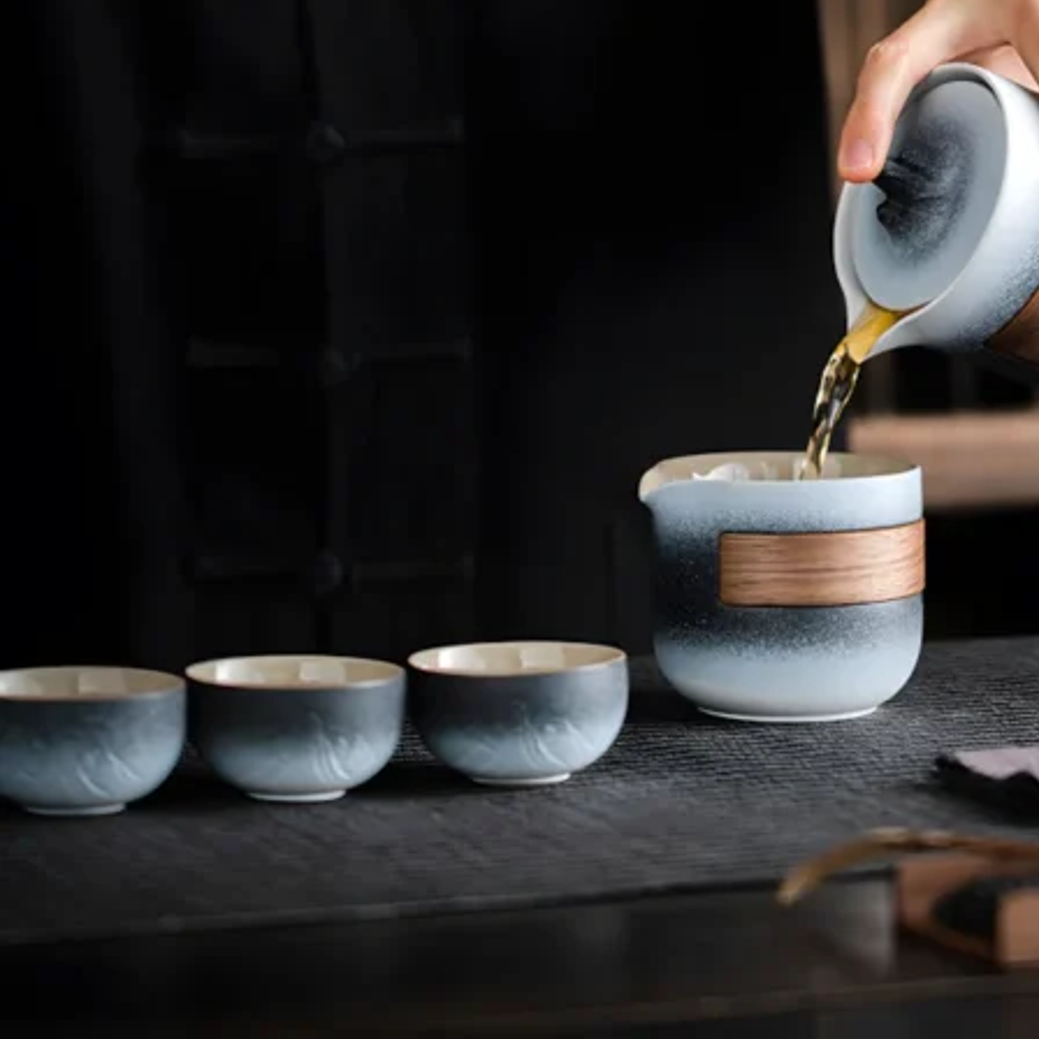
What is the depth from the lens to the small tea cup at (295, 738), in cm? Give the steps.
Edge pixels: (191, 728), (402, 728)
Real span across the view ≈ 6.2 cm
Span in pixels = 402 - 191 = 211 px
Focal length ≈ 4570 px
Depth = focal length * real span / span in pixels = 4570 * 6.2 / 211 = 134.3 cm
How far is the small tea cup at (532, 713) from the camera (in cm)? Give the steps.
Edge pixels: (413, 716), (628, 708)
Real span across the view ≈ 6.4 cm
Span in pixels = sqrt((628 - 413)^2 + (716 - 708)^2) = 215 px
Depth = focal length * real span / span in pixels = 4570 * 6.4 / 215 = 136.0 cm
